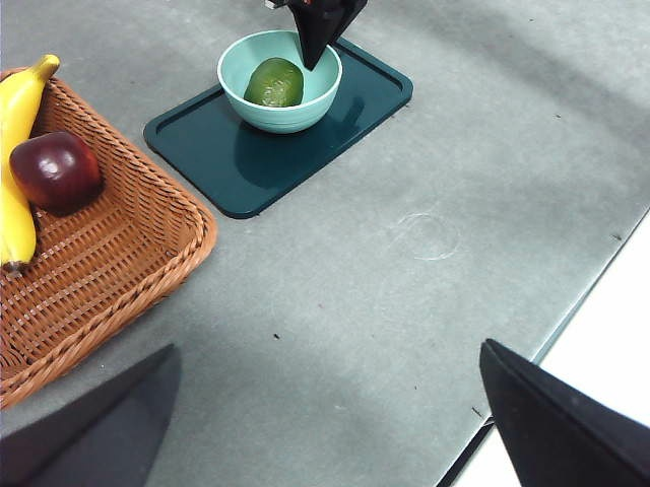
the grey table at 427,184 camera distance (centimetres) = 45.1
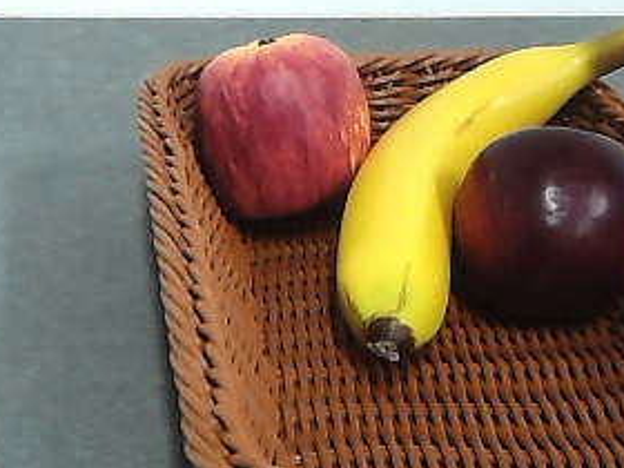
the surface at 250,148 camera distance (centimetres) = 39.2
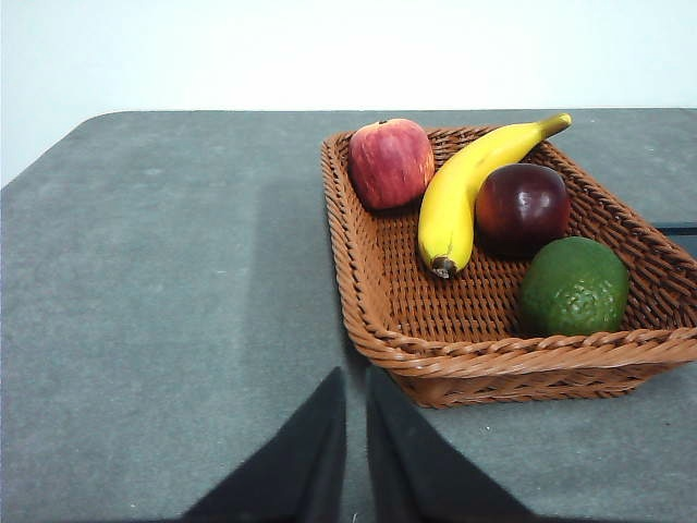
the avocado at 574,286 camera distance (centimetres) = 26.2
